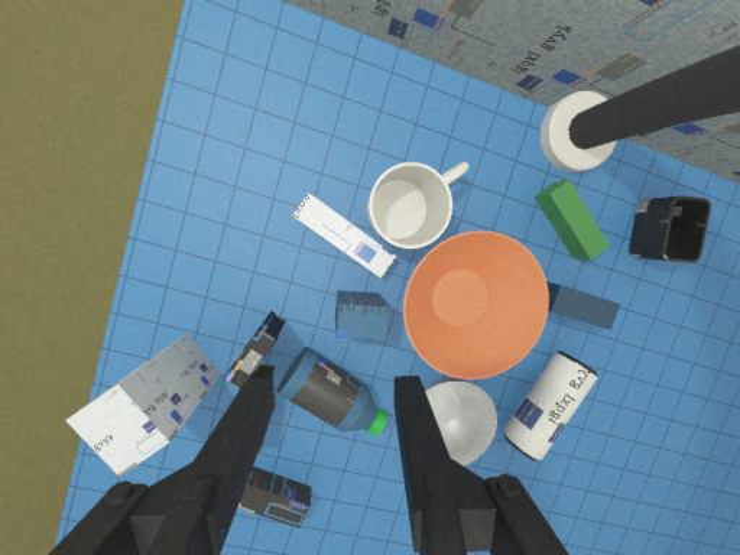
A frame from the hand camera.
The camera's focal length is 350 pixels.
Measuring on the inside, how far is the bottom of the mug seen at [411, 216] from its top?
2.7 inches
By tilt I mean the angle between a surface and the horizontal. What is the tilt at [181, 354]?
90 degrees
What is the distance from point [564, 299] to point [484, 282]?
3.5 inches
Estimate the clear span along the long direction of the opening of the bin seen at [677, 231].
2.7 inches
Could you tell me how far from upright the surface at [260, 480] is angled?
1 degree
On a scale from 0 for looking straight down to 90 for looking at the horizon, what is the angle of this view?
10 degrees
